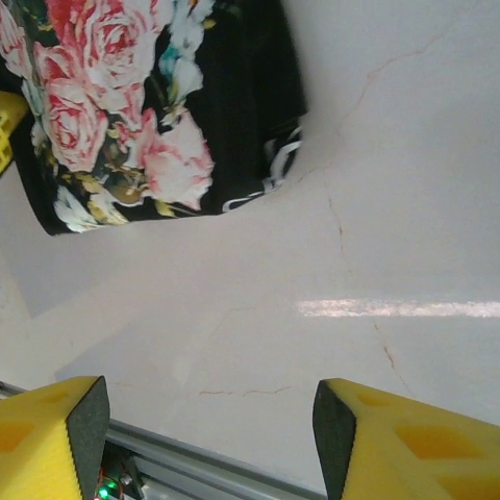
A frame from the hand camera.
<question>In the wrist camera's image, what's the vertical gap between the fabric near [167, 103] and the gripper's pointing direction?
(a) 4.6 centimeters up
(b) 4.6 centimeters down</question>
<answer>a</answer>
<question>how much left or right till im lined up with the fabric near [167, 103]
(a) 2.2 centimeters left
(b) 2.2 centimeters right</question>
<answer>a</answer>
<question>Distance from the jaw tips to the fabric near [167, 103] along the approach axis?
(a) 9.1 centimeters
(b) 3.4 centimeters
(c) 5.6 centimeters
(d) 14.8 centimeters</question>
<answer>d</answer>
